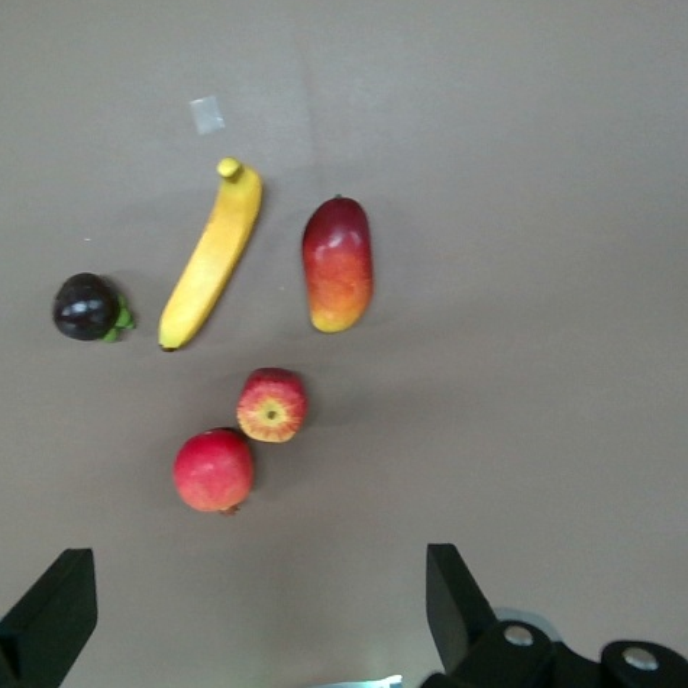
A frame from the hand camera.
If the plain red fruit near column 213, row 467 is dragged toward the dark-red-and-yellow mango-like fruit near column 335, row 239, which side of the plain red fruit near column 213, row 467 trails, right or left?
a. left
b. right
a.
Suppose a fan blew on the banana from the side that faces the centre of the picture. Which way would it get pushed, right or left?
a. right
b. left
b.
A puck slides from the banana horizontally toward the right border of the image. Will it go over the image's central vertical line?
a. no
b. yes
b.
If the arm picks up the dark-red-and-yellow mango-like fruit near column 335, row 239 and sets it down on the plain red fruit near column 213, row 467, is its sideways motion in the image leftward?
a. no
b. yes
b.
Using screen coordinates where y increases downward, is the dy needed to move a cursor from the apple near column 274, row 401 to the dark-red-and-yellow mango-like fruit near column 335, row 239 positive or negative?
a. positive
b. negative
b.
